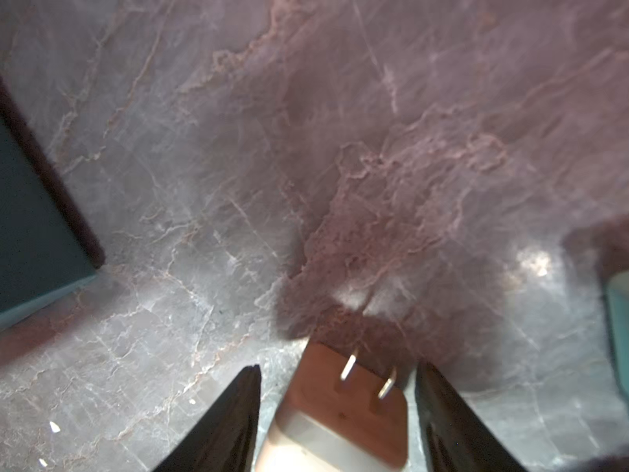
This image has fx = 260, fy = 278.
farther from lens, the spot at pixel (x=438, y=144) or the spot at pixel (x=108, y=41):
The spot at pixel (x=108, y=41).
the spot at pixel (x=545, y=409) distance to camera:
83 mm.
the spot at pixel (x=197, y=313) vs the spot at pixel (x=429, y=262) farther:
The spot at pixel (x=197, y=313).
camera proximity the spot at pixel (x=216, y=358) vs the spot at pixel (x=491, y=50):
The spot at pixel (x=491, y=50).
